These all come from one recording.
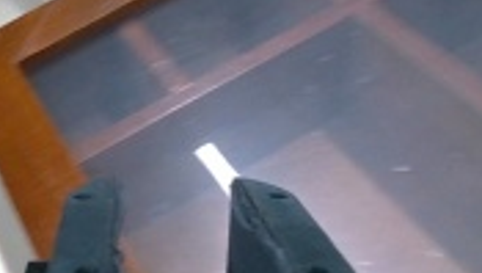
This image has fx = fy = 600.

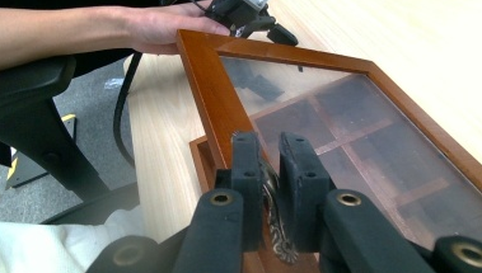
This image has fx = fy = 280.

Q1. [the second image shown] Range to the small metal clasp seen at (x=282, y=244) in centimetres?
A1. Along the camera's viewing axis, the small metal clasp seen at (x=282, y=244) is 9.5 centimeters out.

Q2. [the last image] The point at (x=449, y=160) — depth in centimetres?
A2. The point at (x=449, y=160) has a depth from the camera of 22.1 centimeters.

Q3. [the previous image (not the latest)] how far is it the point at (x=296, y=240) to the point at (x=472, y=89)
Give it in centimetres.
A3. The 3D distance between the point at (x=296, y=240) and the point at (x=472, y=89) comes to 14.3 centimeters.

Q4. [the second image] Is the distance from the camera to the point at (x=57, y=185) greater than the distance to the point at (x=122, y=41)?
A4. Yes

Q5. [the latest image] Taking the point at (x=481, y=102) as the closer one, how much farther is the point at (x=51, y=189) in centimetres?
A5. Relative to the camera, the point at (x=51, y=189) is deeper than the point at (x=481, y=102) by 93.3 centimeters.

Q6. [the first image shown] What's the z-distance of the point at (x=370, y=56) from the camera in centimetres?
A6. From the lens, the point at (x=370, y=56) is about 22.0 centimeters away.

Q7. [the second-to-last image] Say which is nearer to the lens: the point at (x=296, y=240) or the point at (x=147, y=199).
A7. Comparing how far the point at (x=296, y=240) and the point at (x=147, y=199) are from the camera, the nearer is the point at (x=296, y=240).

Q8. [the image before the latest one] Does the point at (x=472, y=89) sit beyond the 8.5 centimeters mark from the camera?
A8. Yes

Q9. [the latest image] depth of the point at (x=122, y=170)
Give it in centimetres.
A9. The point at (x=122, y=170) has a depth from the camera of 120.9 centimeters.

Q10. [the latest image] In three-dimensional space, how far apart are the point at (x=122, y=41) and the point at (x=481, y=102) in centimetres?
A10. Going straight from the point at (x=122, y=41) to the point at (x=481, y=102) covers 40.7 centimeters.

